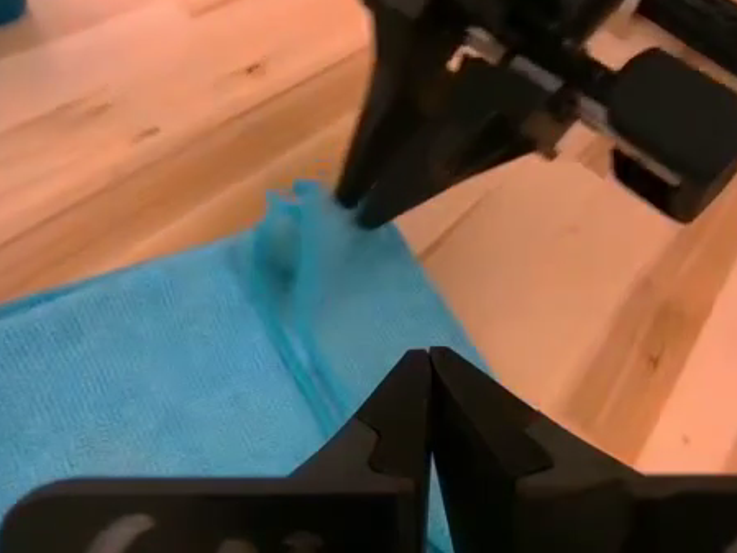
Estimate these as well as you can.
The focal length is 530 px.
(1) what depth is pixel (43, 63) at
(Unit: millimeters) No need to be exact. Tell me briefly.
Solution: The depth is 272 mm.
(2) From the camera, how far is pixel (105, 17) in millimeters? No need to be exact. Tell me briefly.
Solution: About 300 mm.
(3) Find which of pixel (155, 299) and pixel (690, 314) lies farther from the camera. Tell me briefly.
Solution: Probably pixel (690, 314).
